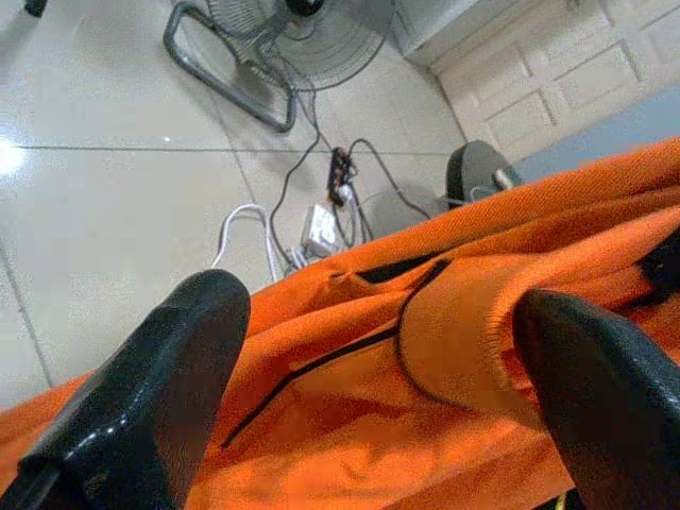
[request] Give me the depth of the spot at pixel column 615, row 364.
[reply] 7.0cm
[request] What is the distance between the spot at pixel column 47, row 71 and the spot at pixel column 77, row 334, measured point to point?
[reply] 47.9cm
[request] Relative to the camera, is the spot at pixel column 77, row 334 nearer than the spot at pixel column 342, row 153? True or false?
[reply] true
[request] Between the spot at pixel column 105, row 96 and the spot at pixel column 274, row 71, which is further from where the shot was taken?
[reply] the spot at pixel column 274, row 71
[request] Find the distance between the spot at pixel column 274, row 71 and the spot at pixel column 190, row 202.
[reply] 49.7cm
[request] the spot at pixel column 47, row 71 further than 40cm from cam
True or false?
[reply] true
